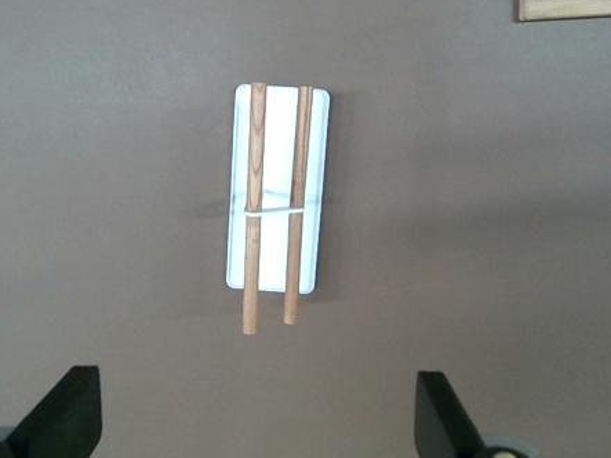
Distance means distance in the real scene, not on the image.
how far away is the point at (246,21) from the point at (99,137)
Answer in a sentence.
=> The distance is about 8.5in.
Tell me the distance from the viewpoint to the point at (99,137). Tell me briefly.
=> 24.1in or so.
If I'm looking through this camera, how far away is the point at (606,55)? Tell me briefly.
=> 23.2in.
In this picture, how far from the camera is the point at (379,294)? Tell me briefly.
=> About 25.8in.
